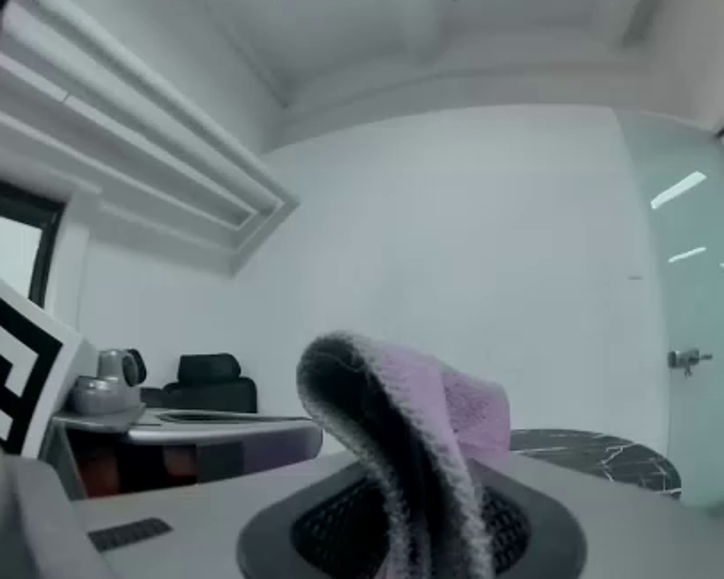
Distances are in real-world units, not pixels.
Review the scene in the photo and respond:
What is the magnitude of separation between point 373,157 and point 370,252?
0.632 meters

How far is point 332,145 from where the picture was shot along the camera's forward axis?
1774 mm

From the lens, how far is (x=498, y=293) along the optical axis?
1.125 meters

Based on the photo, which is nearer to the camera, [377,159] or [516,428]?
[516,428]

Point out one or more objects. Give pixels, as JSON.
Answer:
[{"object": "cloth", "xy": [405, 464]}]

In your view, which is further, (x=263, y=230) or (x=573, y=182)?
(x=263, y=230)

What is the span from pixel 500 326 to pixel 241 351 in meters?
1.526

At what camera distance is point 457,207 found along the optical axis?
1303 mm

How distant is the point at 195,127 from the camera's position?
1.089 m

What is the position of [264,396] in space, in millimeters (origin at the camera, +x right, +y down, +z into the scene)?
(-591, 619, 1522)

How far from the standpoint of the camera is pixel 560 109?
3.860ft

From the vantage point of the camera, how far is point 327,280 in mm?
1522

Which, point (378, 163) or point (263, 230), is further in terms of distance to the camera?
point (263, 230)

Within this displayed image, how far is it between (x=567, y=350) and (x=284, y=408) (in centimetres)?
149.1

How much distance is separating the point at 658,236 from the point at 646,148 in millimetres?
561

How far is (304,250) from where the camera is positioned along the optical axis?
5.391 feet

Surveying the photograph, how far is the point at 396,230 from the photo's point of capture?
4.635 feet

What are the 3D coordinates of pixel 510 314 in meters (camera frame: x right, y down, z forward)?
(0.661, 0.106, 1.080)
